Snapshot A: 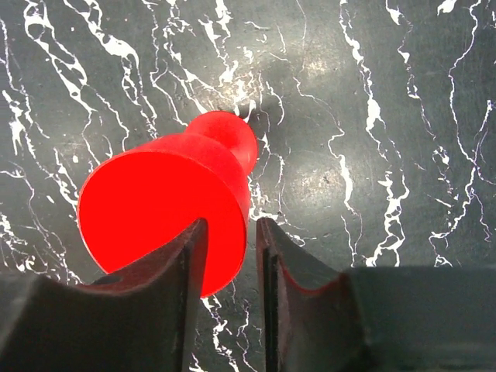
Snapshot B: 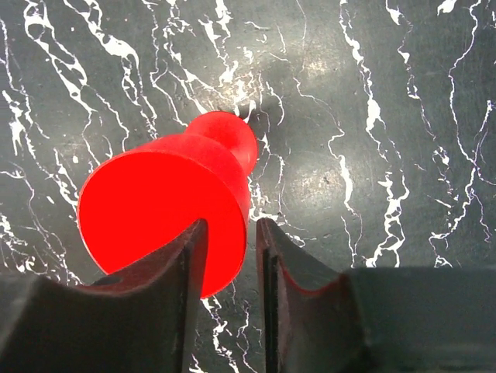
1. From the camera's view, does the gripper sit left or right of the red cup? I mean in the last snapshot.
right
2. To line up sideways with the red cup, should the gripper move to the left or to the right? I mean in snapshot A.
left
